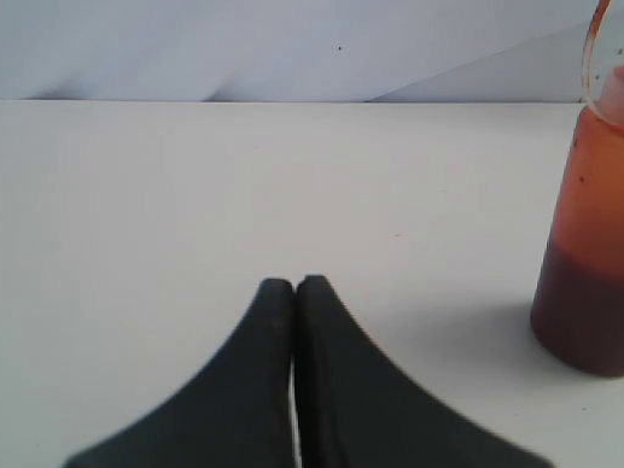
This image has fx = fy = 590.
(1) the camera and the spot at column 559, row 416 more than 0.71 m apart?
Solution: no
